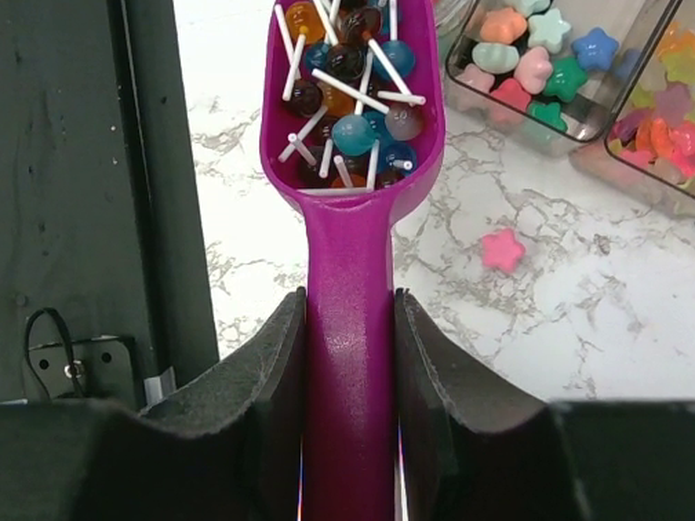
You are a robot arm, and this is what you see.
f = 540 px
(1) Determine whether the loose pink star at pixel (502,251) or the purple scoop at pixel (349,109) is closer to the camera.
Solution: purple scoop
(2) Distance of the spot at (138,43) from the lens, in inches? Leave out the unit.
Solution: 12.8
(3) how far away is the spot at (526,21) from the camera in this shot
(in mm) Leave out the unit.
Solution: 279
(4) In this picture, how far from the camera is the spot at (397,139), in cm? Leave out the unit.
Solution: 18.0
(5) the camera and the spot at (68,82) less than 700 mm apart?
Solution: yes
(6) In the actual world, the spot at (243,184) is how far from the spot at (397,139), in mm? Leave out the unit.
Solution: 160
